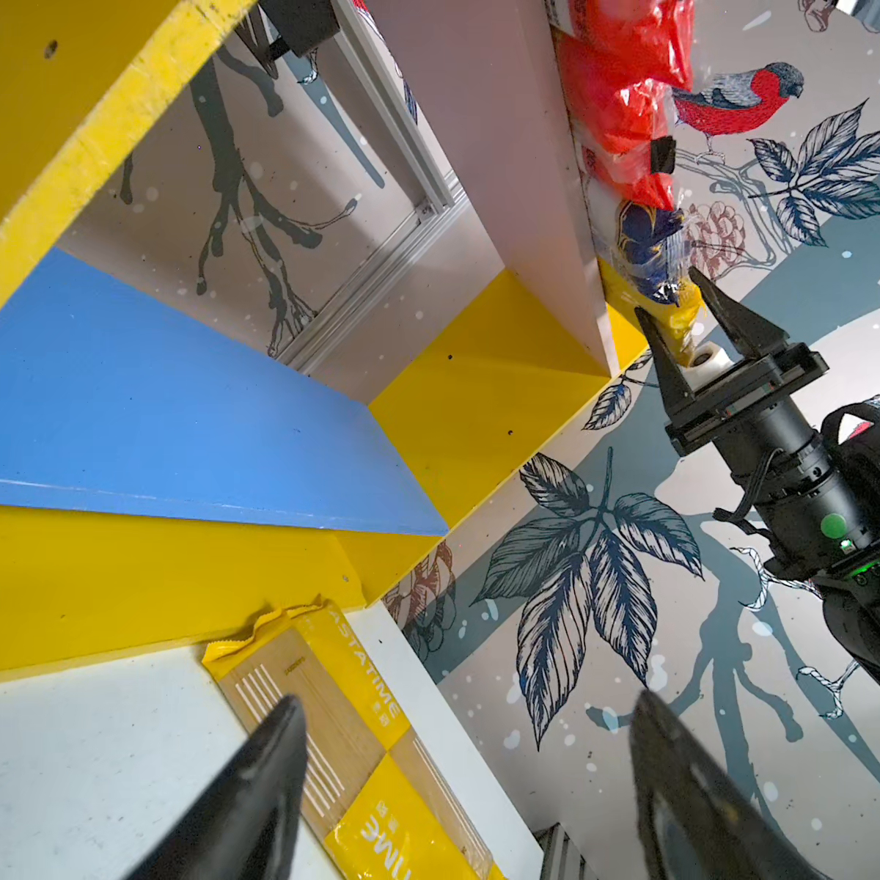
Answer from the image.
Prompt: If a line-scan sensor read this frame column by column starting from the right edge, which would it capture first, the red pack at (637, 31) or the yellow spaghetti pack at (383, 811)?
Response: The red pack.

Prompt: To push the red pack at (637, 31) away from the yellow spaghetti pack at (383, 811), should I put my hand on the left or right side of the red pack at (637, 31), as seen from the camera?
Response: Left.

Prompt: Plotting raw top-origin pixel (x, y) centers on a standard y-up chart, which point sits nearer the chart's bottom, the yellow spaghetti pack at (383, 811) or the red pack at (637, 31)?
Response: The red pack.

